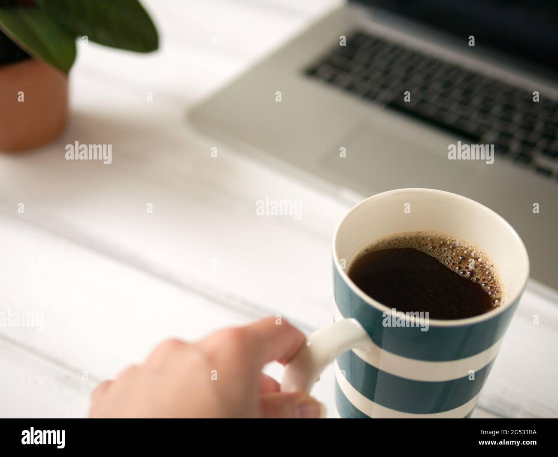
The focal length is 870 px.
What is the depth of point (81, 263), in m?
0.542
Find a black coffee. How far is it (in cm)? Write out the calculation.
Pixel: (427, 275)
Endpoints: (351, 263), (500, 287)
Size in pixels = √((500 − 351)² + (287 − 263)²) = 151 px
True size ≈ 7.2 cm
Distance from the camera = focal length × true size / size in pixels = 870 × 7.2 / 151 = 41.5 cm
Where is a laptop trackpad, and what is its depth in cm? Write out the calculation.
Pixel: (398, 161)
Endpoints: (323, 157), (489, 165)
Size in pixels = √((489 − 323)² + (165 − 157)²) = 166 px
True size ≈ 11.6 cm
Distance from the camera = focal length × true size / size in pixels = 870 × 11.6 / 166 = 60.8 cm
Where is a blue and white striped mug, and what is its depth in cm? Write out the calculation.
Pixel: (407, 347)
Endpoints: (357, 416), (472, 202)
Size in pixels = √((472 − 357)² + (416 − 202)²) = 243 px
True size ≈ 10.9 cm
Distance from the camera = focal length × true size / size in pixels = 870 × 10.9 / 243 = 39.0 cm
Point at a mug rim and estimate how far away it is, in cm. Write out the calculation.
Pixel: (412, 317)
Endpoints: (334, 242), (524, 286)
Size in pixels = √((524 − 334)² + (286 − 242)²) = 195 px
True size ≈ 8.2 cm
Distance from the camera = focal length × true size / size in pixels = 870 × 8.2 / 195 = 36.6 cm
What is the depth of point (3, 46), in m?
0.563
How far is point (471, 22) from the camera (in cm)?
69.6
